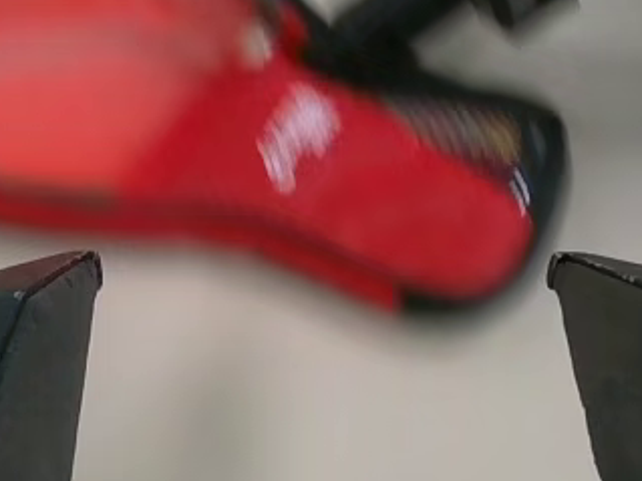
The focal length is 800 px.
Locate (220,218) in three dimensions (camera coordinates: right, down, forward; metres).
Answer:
(-0.031, -0.007, 0.241)

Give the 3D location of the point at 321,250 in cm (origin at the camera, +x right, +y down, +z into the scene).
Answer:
(0.0, 0.3, 23.6)

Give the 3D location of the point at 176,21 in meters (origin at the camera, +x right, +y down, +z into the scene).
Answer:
(-0.060, -0.091, 0.321)

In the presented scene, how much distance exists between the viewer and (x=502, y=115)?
282mm

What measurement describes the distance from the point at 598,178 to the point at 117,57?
185 millimetres

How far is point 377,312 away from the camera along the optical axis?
0.238m

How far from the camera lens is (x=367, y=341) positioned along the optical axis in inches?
9.03

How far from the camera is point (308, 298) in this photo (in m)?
0.239

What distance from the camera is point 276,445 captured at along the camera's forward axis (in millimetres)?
202

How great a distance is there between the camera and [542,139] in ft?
0.906

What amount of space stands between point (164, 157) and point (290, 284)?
61 mm

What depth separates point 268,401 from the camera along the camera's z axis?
0.211 meters

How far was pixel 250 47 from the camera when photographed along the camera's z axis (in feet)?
1.003

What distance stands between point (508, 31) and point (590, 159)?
0.201 ft

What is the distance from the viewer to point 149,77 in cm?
29.6

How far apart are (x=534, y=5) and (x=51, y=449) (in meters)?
0.222

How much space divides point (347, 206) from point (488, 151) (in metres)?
0.057
